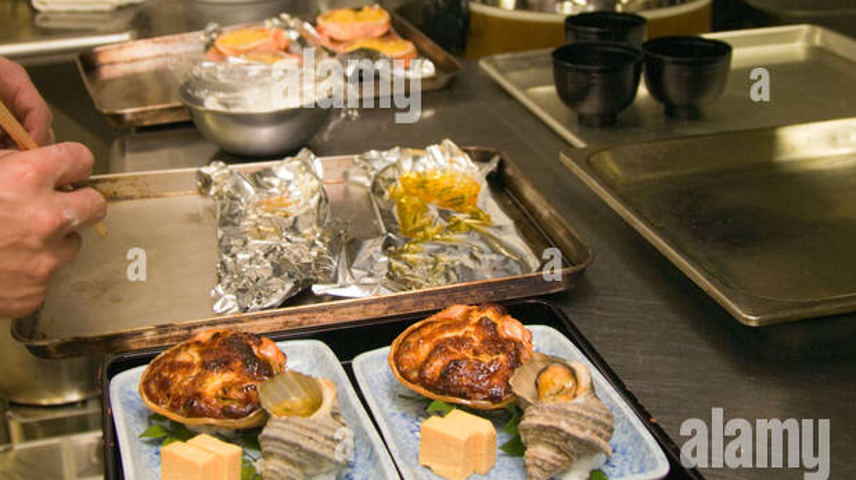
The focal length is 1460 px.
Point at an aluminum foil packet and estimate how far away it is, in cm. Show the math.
Location: (434, 223)
Edges: (348, 180), (538, 267)
Apparent size = √((538 − 348)² + (267 − 180)²) = 209 px
Actual size ≈ 17.5 cm
Depth = focal length × actual size ÷ apparent size = 1460 × 17.5 ÷ 209 = 122.2 cm
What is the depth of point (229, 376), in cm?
98.4
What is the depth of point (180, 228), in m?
1.302
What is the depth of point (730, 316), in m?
1.080
